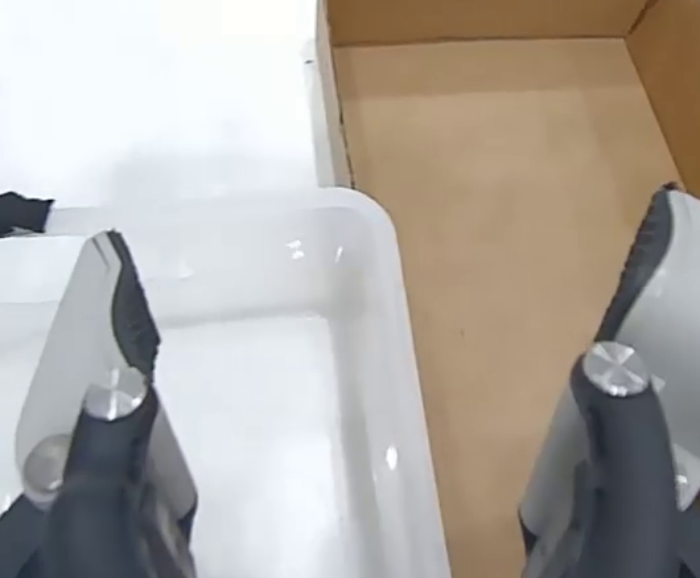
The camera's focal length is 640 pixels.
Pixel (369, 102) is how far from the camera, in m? 0.356
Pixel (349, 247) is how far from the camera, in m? 0.250
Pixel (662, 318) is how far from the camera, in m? 0.093
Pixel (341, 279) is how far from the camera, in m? 0.280
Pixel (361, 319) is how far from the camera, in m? 0.259
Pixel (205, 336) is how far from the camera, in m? 0.306
